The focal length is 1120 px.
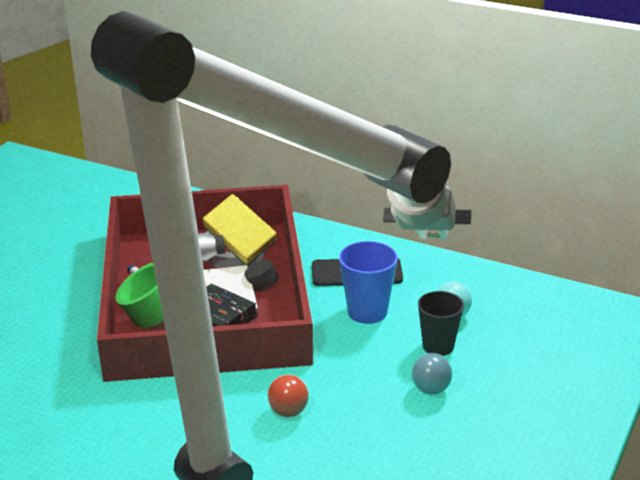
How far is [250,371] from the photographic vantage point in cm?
160.0

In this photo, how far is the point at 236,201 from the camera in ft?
5.966

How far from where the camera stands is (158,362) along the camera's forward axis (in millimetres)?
1576

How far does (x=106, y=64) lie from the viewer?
0.921 meters

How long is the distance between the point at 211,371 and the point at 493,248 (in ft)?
3.597

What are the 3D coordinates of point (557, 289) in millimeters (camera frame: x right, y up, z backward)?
(375, -78, -1763)

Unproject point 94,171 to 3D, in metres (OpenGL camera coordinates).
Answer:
(-0.425, 0.129, -2.109)

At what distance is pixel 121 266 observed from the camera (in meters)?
1.829

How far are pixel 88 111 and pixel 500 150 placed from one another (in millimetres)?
928

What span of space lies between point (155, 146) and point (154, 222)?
8.1cm

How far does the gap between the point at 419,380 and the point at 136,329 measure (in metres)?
0.445

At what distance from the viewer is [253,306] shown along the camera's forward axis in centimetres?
165.5

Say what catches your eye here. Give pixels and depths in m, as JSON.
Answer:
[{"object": "cap", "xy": [261, 275], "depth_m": 1.736}]

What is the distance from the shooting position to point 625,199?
1940 millimetres

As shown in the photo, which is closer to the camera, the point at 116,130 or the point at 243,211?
the point at 243,211

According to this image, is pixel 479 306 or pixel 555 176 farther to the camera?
pixel 555 176

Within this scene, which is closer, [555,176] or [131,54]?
[131,54]

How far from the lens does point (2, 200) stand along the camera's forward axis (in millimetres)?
2021
